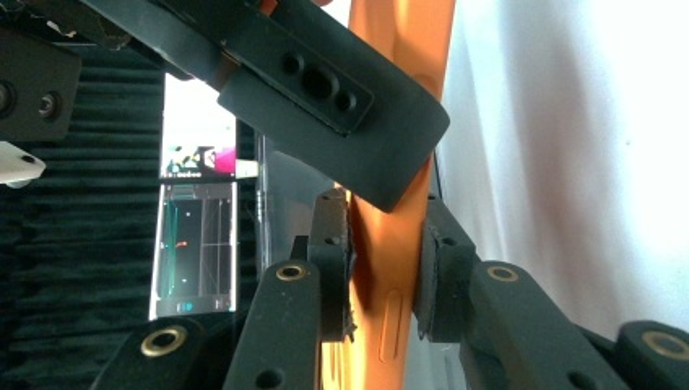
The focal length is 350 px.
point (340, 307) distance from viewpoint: 7.8 cm
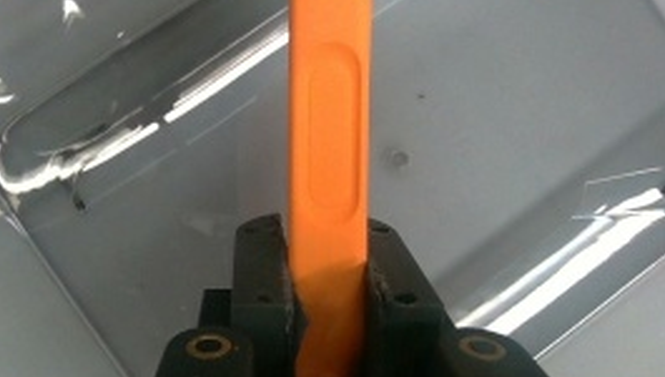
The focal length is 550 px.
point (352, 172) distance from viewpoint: 8.8 cm
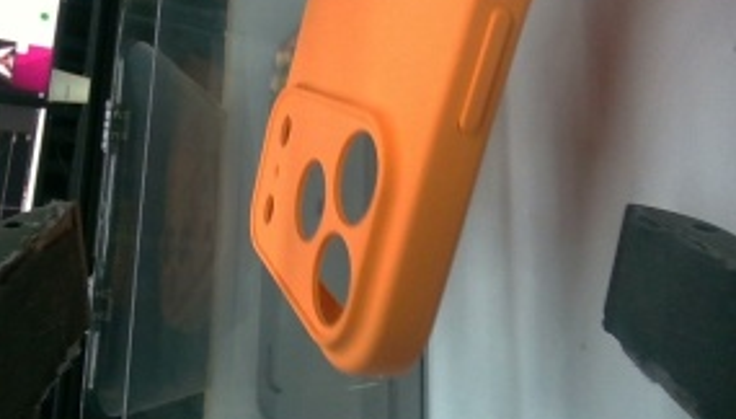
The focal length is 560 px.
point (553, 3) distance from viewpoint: 16.4 cm
